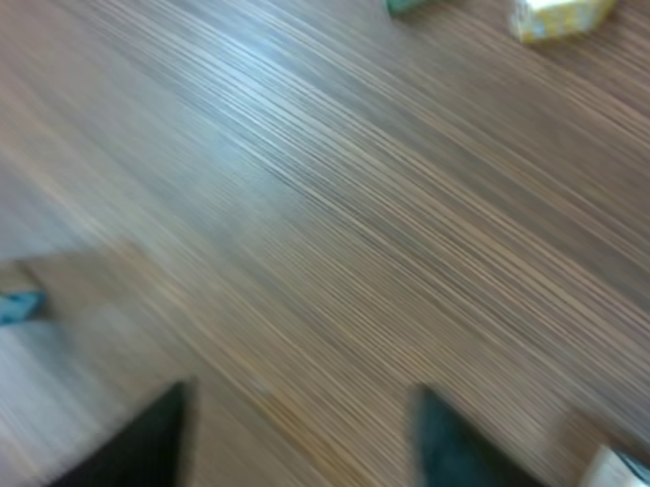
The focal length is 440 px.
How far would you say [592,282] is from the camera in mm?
200

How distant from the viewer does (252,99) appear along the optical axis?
23.4 centimetres

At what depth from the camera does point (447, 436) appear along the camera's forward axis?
70mm

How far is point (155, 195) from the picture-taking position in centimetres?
24.6

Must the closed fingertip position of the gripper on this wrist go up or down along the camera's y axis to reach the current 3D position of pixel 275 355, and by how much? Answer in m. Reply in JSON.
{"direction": "down", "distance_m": 0.024}

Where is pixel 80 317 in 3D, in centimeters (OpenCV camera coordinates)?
(-14.8, 4.5, 25.7)

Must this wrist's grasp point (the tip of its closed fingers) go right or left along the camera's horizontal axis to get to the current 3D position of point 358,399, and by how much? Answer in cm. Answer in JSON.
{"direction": "right", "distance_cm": 2.2}

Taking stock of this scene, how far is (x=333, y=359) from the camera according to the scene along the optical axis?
0.224 metres

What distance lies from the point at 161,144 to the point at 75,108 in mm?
66

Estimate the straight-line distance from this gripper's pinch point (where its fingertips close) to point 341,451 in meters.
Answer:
0.147

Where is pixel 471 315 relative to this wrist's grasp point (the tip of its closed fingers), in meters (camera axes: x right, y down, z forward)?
(0.074, 0.000, 0.116)

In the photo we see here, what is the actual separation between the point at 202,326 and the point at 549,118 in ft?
0.661

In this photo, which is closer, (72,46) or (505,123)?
(505,123)

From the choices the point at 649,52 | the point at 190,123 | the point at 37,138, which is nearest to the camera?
the point at 649,52

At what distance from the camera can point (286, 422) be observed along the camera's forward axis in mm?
229

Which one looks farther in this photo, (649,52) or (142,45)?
(142,45)

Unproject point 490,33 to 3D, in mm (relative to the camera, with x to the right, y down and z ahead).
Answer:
(78, -99, 209)

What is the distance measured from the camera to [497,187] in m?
0.208

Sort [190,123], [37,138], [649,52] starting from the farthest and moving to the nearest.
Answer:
[37,138], [190,123], [649,52]

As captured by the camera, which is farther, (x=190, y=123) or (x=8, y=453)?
(x=8, y=453)

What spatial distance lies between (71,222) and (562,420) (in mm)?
283

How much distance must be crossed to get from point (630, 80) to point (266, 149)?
0.170m

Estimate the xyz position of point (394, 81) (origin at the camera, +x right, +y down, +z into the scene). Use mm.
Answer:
(34, -80, 218)

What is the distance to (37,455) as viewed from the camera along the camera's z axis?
0.865 feet

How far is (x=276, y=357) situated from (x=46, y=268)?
0.157 m

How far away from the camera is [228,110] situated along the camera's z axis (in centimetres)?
23.7

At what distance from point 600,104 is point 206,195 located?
0.195 m
